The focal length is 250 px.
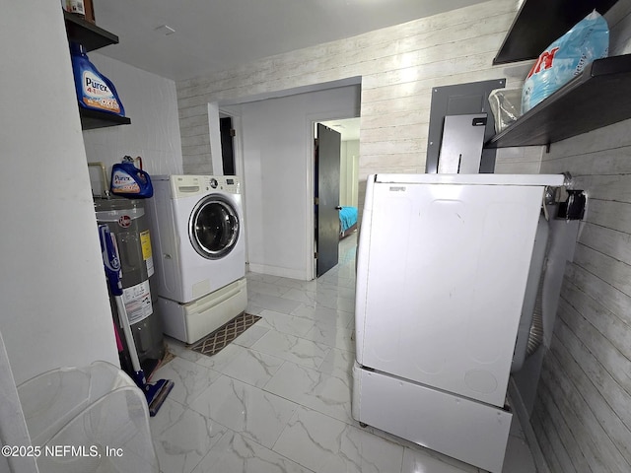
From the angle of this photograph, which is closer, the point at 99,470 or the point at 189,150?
the point at 99,470

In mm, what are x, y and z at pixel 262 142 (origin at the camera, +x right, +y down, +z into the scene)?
(-683, -1219, 3285)

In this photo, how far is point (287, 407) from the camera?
1.49 metres

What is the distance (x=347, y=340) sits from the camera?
2139mm

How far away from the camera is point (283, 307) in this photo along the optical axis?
8.77 feet

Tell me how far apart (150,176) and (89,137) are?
88cm

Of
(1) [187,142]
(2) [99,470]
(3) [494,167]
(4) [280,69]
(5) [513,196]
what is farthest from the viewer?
(1) [187,142]

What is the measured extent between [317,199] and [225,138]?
1.55 meters

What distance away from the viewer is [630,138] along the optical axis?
0.82 meters

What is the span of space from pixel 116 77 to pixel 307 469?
3.21 m

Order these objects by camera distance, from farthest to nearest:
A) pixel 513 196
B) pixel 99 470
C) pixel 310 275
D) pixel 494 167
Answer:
pixel 310 275 > pixel 494 167 > pixel 513 196 > pixel 99 470

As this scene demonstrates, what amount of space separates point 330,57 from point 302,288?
2.38 meters

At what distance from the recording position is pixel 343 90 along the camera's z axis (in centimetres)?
272

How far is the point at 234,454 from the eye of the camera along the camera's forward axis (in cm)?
124

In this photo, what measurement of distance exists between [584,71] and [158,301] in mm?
2436

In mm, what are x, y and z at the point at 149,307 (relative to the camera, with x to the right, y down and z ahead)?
(-1160, 499, 1771)

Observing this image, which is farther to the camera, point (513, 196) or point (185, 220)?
point (185, 220)

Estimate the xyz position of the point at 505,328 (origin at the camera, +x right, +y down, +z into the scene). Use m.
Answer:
(0.72, 0.35, 0.96)

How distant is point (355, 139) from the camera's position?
6.41 meters

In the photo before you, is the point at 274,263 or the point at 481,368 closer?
the point at 481,368

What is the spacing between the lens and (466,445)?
113 centimetres

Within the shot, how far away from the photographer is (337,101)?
110 inches

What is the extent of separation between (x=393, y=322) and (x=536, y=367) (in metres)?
0.85
